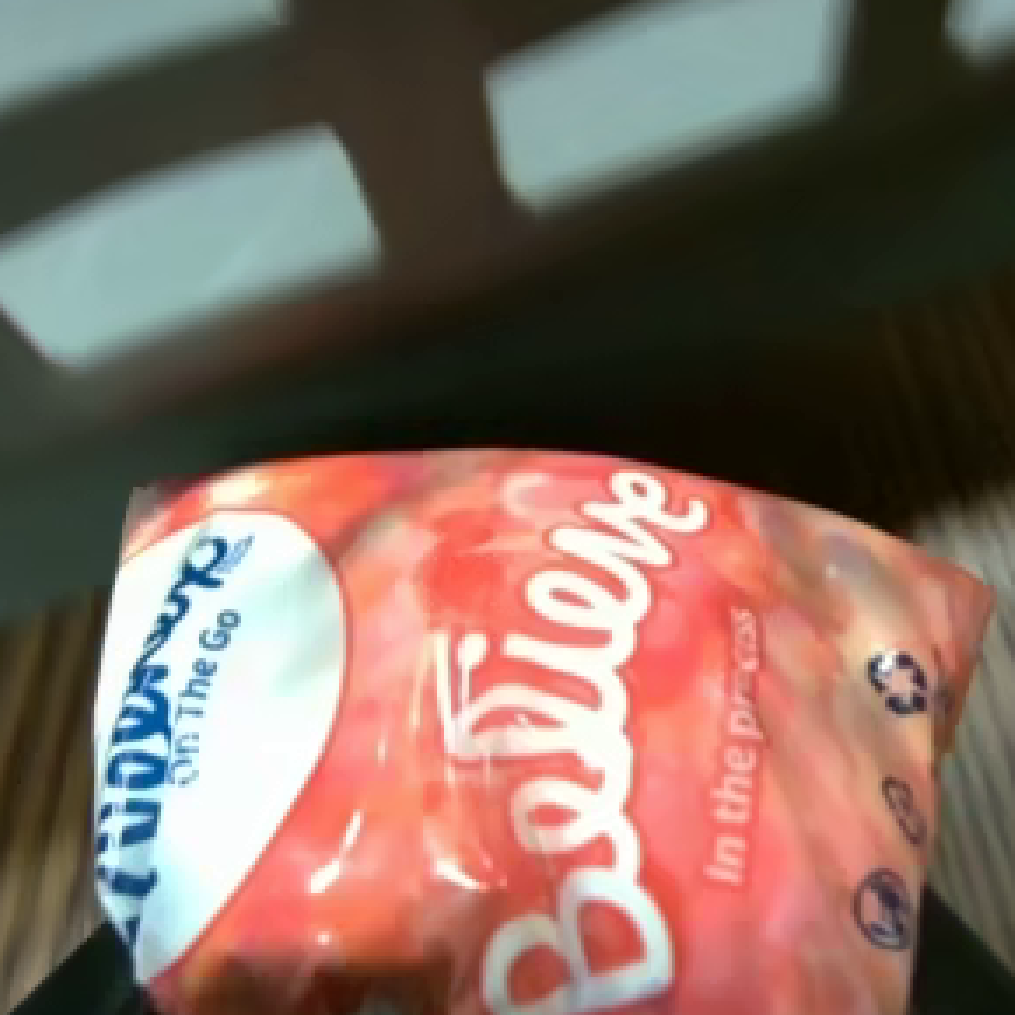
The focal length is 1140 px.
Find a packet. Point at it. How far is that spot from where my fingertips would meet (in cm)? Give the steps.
Where the fingertips would meet: at (526, 892), depth ≈ 9.5 cm
Packet: at (530, 701), depth ≈ 6.6 cm
Forward = object depth - fingertip depth = 6.6 - 9.5 = -2.9 cm
Right of the fingertips ≈ 0.0 cm
Down from the fingertips ≈ -2.1 cm
Distance = √(forward² + right² + down²) = √((-2.9)² + 0.0² + (-2.1)²) = 3.6 cm
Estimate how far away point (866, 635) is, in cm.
7.6
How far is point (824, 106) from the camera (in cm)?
9.1
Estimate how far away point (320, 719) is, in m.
0.067
